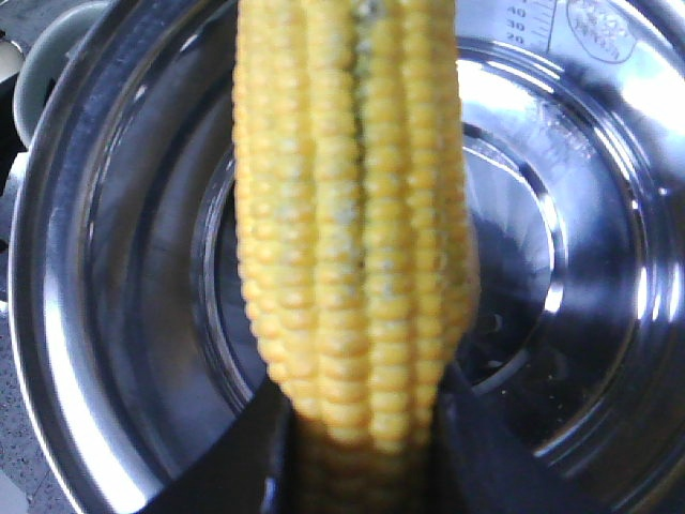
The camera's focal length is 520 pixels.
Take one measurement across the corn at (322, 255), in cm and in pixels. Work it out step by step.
Actual span ≈ 4.0 cm
Edge pixels: (240, 260), (470, 248)
Span in pixels = √((470 − 240)² + (260 − 248)²) = 230 px
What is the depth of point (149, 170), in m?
0.21
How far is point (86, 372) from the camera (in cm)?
17.1
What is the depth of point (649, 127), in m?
0.18
